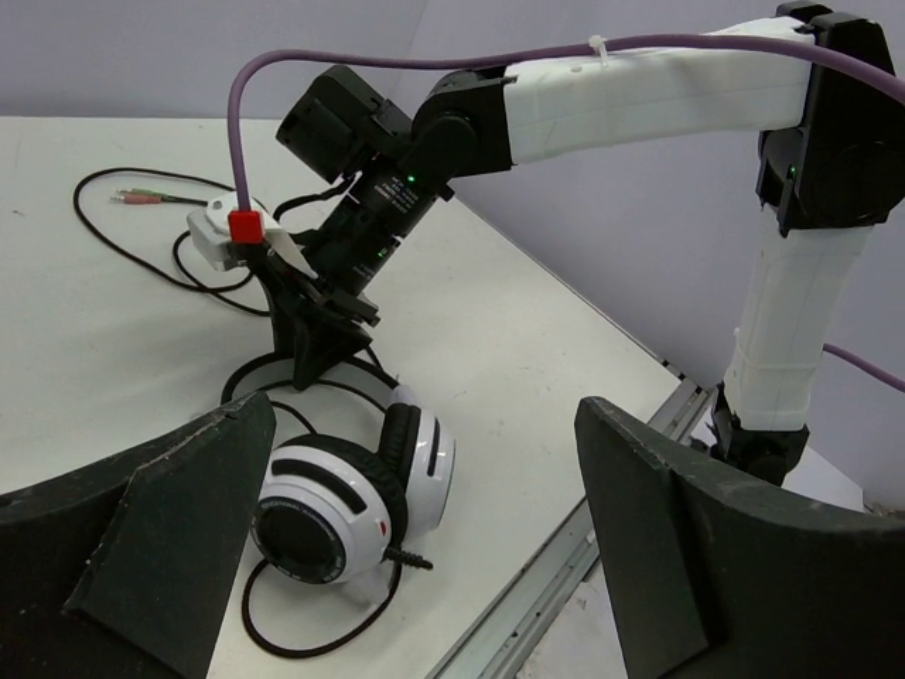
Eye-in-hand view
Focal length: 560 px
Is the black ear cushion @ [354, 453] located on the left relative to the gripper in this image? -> Yes.
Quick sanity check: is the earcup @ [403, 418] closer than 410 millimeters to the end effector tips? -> Yes.
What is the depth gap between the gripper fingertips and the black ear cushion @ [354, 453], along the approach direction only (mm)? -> 82 millimeters from the fingertips.
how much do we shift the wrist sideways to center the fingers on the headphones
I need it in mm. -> Something like 53 millimeters left.
